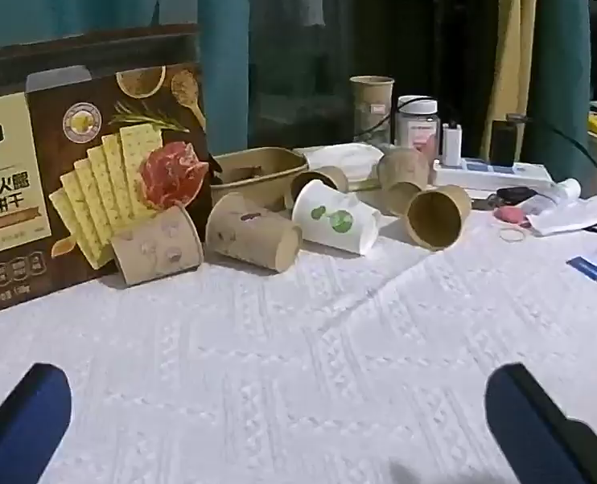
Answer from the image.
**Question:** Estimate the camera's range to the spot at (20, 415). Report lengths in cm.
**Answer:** 8.2 cm or so.

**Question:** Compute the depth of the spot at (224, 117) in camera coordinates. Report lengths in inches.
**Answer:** The camera is 26.8 in from the spot at (224, 117).

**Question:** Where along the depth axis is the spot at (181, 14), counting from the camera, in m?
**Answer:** Roughly 0.530 m.

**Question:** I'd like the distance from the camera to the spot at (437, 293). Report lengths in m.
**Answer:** Depth: 0.485 m.

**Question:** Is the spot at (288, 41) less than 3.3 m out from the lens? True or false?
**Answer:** True.

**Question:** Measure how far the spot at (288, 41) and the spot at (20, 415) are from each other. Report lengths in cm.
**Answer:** That's roughly 153.2 cm.

